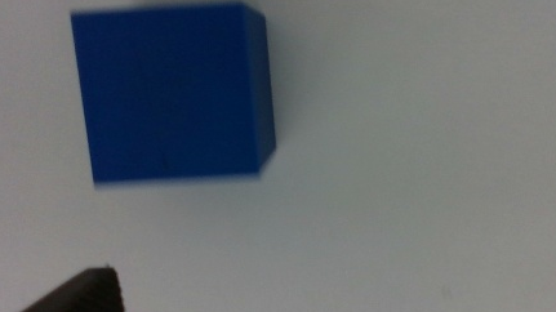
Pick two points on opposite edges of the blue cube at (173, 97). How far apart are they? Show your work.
True span ≈ 4.9 cm
Edges: (168, 6), (179, 177)
Span in the image = √((179 − 168)² + (177 − 6)²) = 171 px
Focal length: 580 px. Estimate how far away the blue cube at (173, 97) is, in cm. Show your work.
Distance = focal length × true span ÷ span in the image = 580 × 4.9 ÷ 171 = 16.6 cm
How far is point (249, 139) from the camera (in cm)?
17.1
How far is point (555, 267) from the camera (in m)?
0.227
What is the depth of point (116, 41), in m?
0.168
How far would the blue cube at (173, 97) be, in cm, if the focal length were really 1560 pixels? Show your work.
Distance = focal length × true span ÷ span in the image = 1560 × 4.9 ÷ 171 = 44.7 cm
